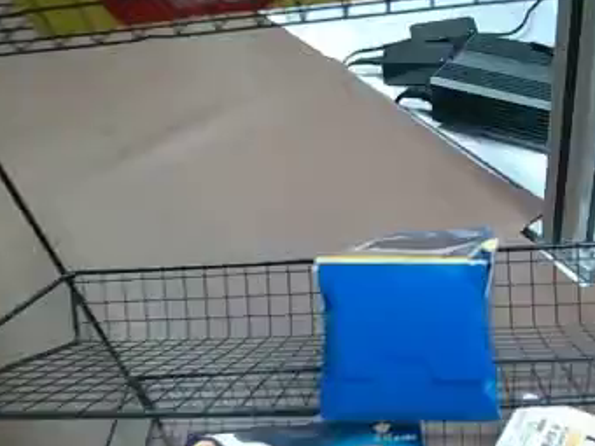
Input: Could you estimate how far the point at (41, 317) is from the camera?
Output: Approximately 0.661m
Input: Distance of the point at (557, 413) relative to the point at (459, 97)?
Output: Approximately 0.409m
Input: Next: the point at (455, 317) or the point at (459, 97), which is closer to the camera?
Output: The point at (455, 317)
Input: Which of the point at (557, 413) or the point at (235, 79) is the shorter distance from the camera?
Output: The point at (557, 413)
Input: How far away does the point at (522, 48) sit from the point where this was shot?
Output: Approximately 0.765m
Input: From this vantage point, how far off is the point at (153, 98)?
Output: Approximately 0.939m
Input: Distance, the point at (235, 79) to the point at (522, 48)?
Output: Approximately 0.378m
